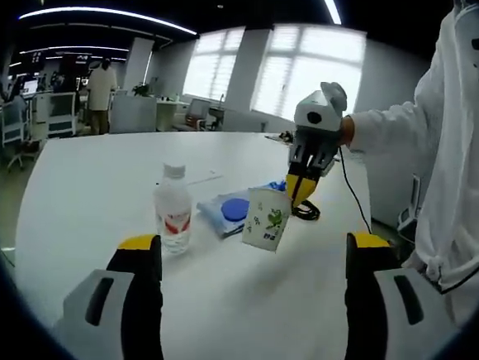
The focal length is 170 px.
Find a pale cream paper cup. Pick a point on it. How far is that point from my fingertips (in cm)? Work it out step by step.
Where the fingertips would meet: pixel (250, 226), depth: about 12.4 cm
Pale cream paper cup: pixel (269, 204), depth: about 22.8 cm
Forward = object depth - fingertip depth = 22.8 - 12.4 = 10.4 cm
Right of the fingertips: about 2.4 cm
Down from the fingertips: about 1.0 cm
Total distance = sqrt(forward^2 + right^2 + down^2) = sqrt(10.4^2 + 2.4^2 + 1.0^2) = 10.7 cm
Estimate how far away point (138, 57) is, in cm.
397.1
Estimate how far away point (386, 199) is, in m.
1.922
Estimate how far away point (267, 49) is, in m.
2.747
